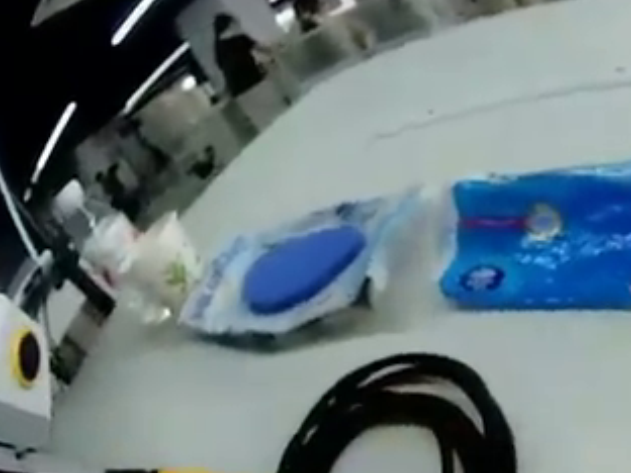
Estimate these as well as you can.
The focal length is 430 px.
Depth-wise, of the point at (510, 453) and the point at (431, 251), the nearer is the point at (510, 453).
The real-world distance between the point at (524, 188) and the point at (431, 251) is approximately 68 millimetres.
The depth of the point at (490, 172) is 274 millimetres.
